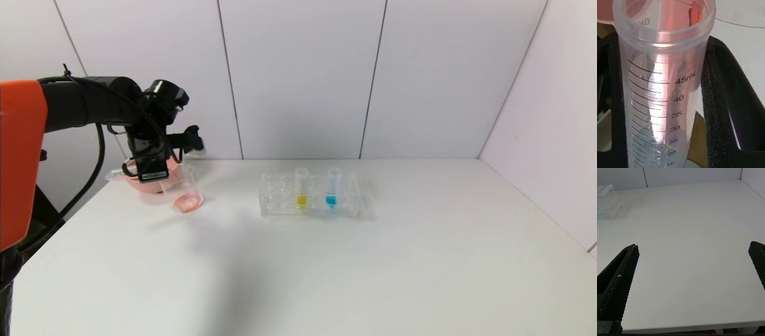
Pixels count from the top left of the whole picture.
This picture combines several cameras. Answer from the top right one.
what's the real distance the point at <598, 161> to the point at <617, 157>
Reply in plain English. Answer: Looks like 0.4 centimetres.
what's the real distance the point at <706, 55> to the point at <675, 56>
Reply in plain English. Answer: Looks like 1.6 centimetres.
what's the real distance the point at <725, 35> to the point at <642, 41>
Reply in plain English. Answer: Looks like 20.1 centimetres.
The point at <725, 35>: how much farther than the point at <617, 157>? Reply in plain English. Answer: The point at <725, 35> is farther by 21.7 centimetres.
Compare the depth of the point at <706, 55> and the point at <763, 49>. Which is farther? Reply in plain English. Answer: The point at <763, 49> is farther.
